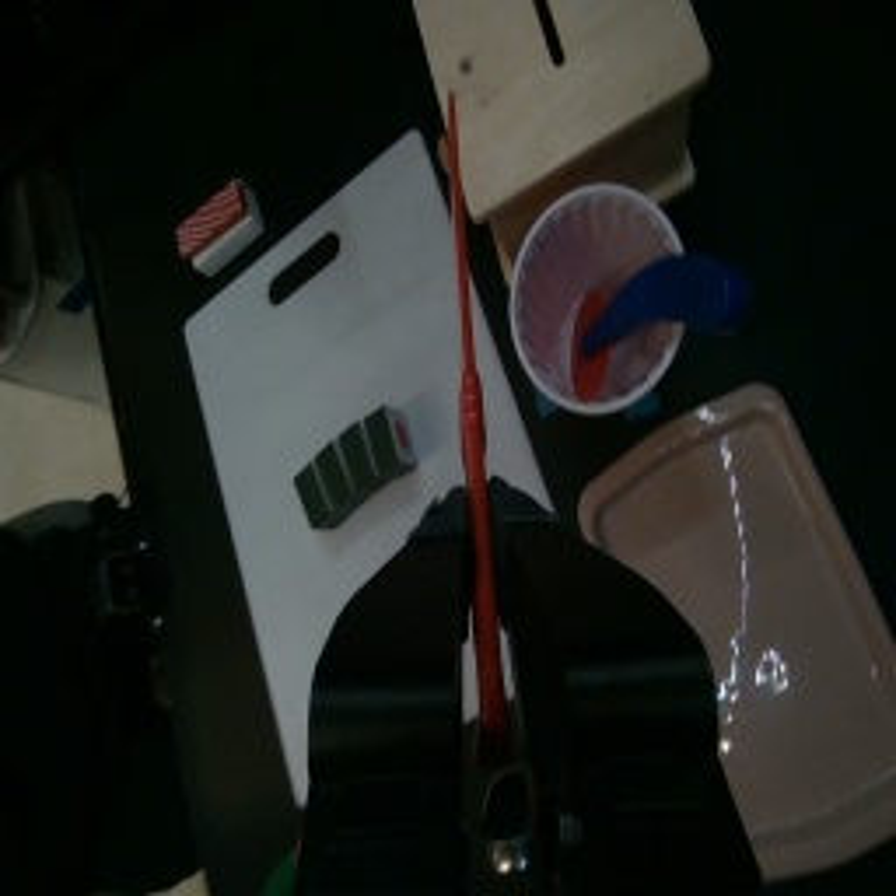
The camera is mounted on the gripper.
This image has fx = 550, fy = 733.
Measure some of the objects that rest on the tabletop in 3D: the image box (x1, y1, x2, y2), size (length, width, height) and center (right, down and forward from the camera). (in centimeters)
red and white block: [175, 178, 262, 276]; [8.0, 3.5, 3.2]; [-21.3, -15.4, 52.2] cm

